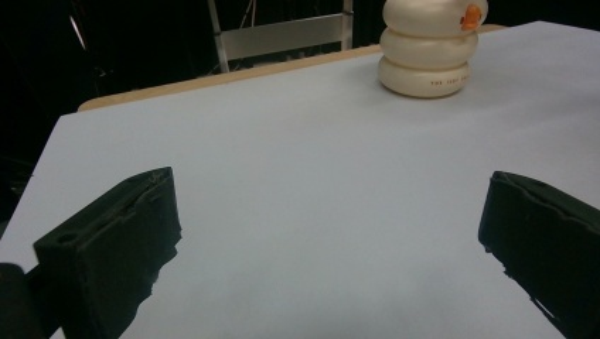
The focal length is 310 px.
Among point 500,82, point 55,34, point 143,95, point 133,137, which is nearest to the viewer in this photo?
point 133,137

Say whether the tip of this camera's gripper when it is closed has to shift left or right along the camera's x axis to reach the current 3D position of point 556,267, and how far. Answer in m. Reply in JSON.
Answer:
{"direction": "right", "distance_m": 0.047}

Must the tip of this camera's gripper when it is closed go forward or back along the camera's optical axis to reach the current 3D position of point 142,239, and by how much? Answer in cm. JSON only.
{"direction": "back", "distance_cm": 4.3}

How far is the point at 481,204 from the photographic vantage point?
0.691 feet

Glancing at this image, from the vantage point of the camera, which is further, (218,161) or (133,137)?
(133,137)

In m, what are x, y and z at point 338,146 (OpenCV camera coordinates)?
(0.035, -0.021, 0.277)

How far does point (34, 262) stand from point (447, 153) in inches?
12.18

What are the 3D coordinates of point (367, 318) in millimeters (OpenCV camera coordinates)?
(34, 75, 154)

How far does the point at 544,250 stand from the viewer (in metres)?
0.070

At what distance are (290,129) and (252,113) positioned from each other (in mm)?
58

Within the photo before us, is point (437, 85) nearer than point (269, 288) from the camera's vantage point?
No

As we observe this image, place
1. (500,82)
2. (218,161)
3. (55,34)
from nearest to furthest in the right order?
1. (218,161)
2. (500,82)
3. (55,34)

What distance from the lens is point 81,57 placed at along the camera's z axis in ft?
3.775

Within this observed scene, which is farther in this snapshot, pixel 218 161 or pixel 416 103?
pixel 416 103

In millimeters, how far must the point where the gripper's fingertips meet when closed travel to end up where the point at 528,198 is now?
61

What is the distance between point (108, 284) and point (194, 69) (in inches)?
70.76

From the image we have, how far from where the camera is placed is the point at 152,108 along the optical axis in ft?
1.197

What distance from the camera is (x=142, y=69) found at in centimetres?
159.4

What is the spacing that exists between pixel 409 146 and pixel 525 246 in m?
0.205

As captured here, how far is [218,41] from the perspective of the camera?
1.585 meters

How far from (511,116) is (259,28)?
1.597m

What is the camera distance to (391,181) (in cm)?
23.6

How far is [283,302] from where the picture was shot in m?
0.163

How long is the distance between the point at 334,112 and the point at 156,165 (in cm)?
18.4

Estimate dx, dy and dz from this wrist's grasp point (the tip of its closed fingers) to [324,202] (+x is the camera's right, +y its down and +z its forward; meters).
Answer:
(0.008, 0.016, 0.108)

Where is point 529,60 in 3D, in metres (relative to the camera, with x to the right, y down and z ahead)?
(0.318, -0.152, 0.421)

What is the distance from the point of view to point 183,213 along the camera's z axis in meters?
0.220
